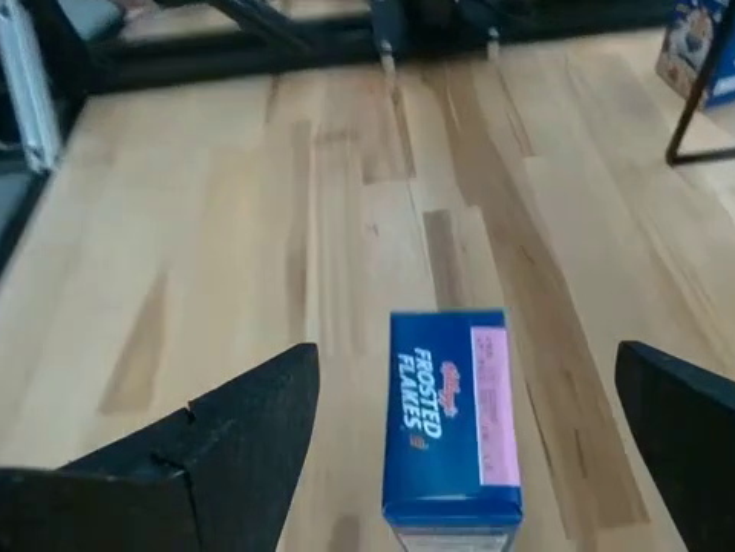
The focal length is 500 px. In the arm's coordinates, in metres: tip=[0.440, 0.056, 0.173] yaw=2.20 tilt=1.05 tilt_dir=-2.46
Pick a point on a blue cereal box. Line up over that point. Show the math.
Blue cereal box: pixel (452, 488)
Where the gripper would land: (474, 451)
Error right in the image ≈ -0.007 m
Error up in the image ≈ -0.011 m
Image right, in the arm's axes = (cos(yaw), sin(yaw)) = (cos(2.20), sin(2.20)) = (-0.589, 0.808)
Image up, in the arm's axes = (-sin(yaw), cos(yaw)) = (-0.808, -0.589)
Move = error right × image right + error up × image up = -0.007 × (-0.589, 0.808) + (-0.011) × (-0.808, -0.589) = (0.013, 0.001) m
Goal = tip + move = (0.440, 0.056) + (0.013, 0.001) = (0.453, 0.057) m
Distance to move = √(0.013² + 0.001²) = 0.013 m
Lined up before moving (within 0.02 m)? 0.013 < 0.02, so yes
